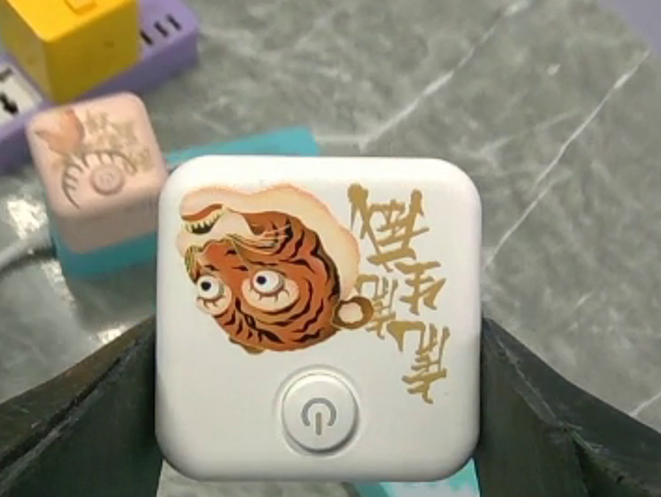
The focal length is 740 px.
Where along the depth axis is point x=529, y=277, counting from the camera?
~47.4 cm.

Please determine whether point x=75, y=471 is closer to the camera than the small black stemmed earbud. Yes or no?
No small black stemmed earbud in view.

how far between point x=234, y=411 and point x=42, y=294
~31.5 cm.

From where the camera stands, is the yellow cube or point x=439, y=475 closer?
Point x=439, y=475.

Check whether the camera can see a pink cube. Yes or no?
Yes.

